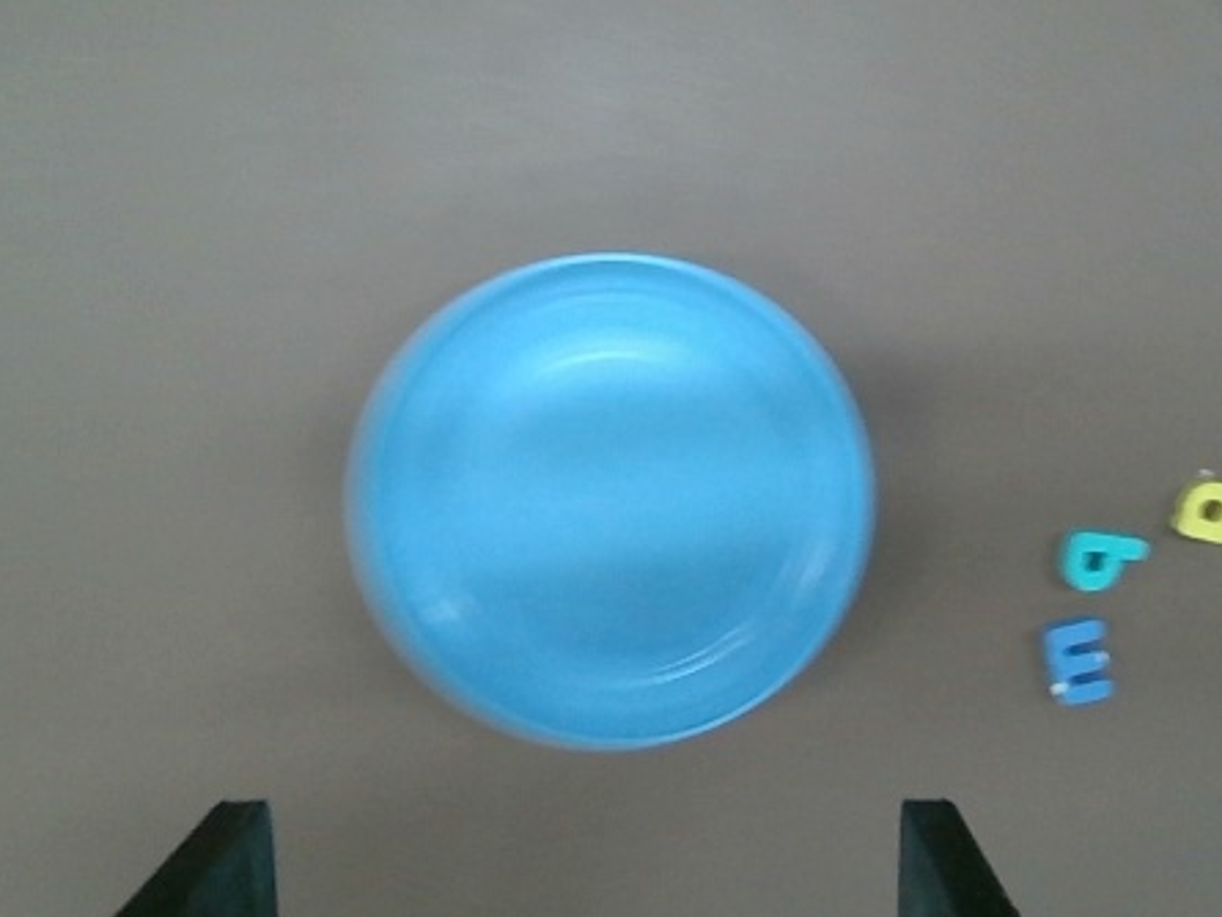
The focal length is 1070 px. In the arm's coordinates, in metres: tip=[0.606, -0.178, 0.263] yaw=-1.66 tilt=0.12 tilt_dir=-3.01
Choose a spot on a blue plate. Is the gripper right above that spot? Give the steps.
Blue plate: pixel (608, 492)
Spot straight below the gripper: (613, 447)
Error right in the picture ~ -0.002 m
Error up in the picture ~ -0.019 m
Picture right, in the arm's axes = (cos(yaw), sin(yaw)) = (cos(-1.66), sin(-1.66)) = (-0.089, -0.996)
Picture up, in the arm's axes = (-sin(yaw), cos(yaw)) = (0.996, -0.089)
Move = error right * picture right + error up * picture up = -0.002 * (-0.089, -0.996) + (-0.019) * (0.996, -0.089) = (-0.019, 0.004) m
Target = tip + move = (0.606, -0.178) + (-0.019, 0.004) = (0.587, -0.174) m
Distance to move = sqrt((-0.019)**2 + 0.004**2) = 0.019 m
Lined up (within 0.02 m)? 0.019 < 0.02, so yes
